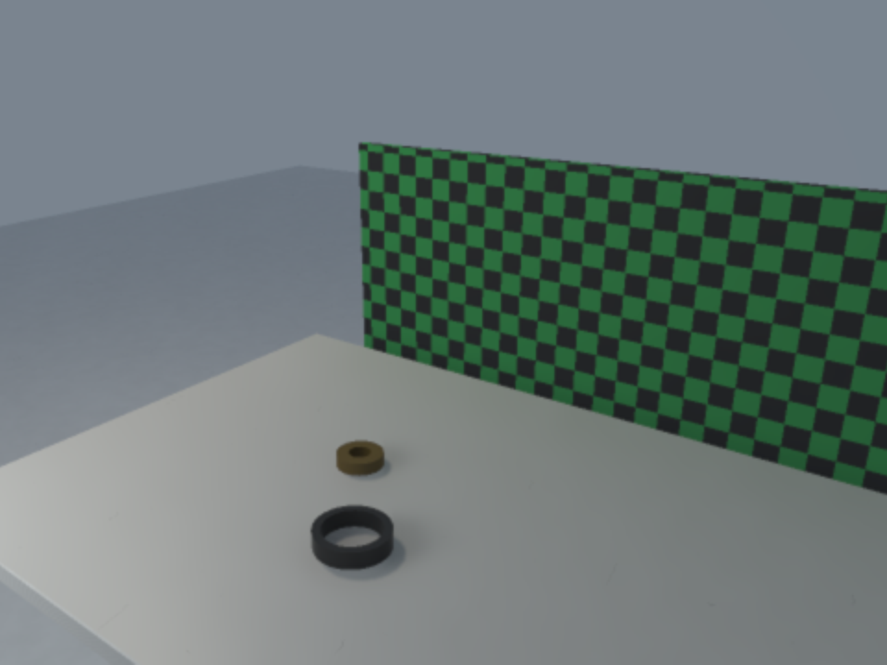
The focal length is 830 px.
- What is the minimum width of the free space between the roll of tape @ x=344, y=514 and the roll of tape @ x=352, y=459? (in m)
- 0.111 m
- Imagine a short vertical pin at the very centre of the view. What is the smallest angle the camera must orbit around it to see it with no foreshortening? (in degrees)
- 21°
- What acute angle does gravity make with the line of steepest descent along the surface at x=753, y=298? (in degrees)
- 0°
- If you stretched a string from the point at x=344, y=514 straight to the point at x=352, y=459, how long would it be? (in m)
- 0.139 m
